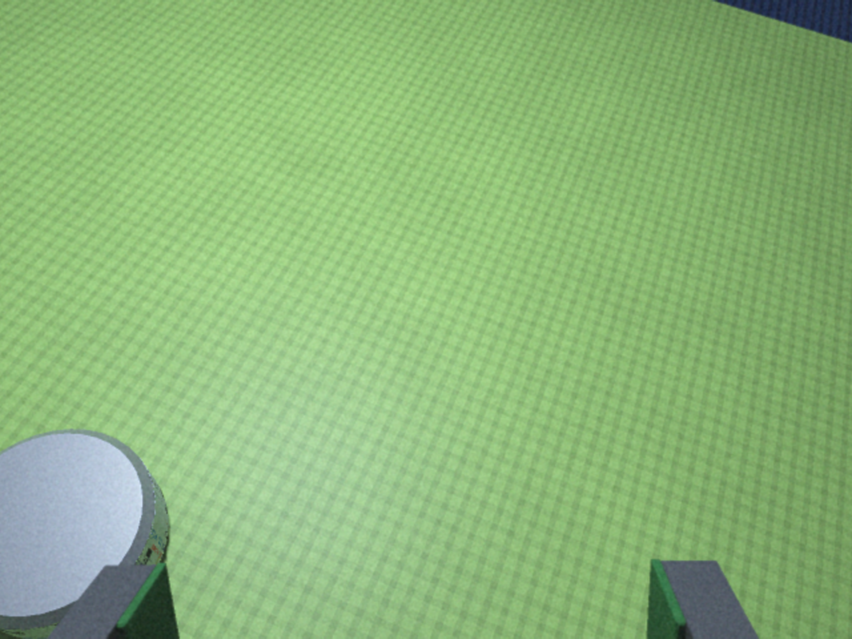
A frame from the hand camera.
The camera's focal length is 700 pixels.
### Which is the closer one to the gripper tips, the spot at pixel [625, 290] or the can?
the can

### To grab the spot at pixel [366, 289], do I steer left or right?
left

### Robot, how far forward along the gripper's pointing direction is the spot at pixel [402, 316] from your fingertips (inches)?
about 10.8 inches

